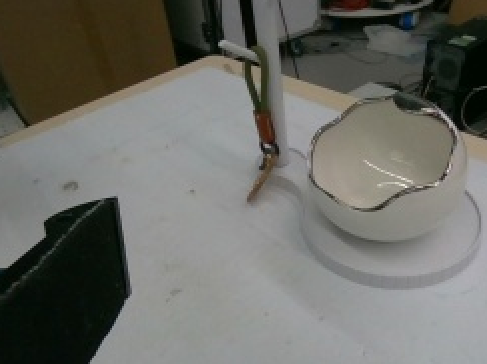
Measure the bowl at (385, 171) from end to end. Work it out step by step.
True size ≈ 12.5 cm
Opposite edges: (309, 167), (465, 167)
Apparent size = 465 - 309 = 156 px
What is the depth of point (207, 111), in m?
0.654
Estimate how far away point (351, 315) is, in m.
0.337
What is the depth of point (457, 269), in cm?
35.6
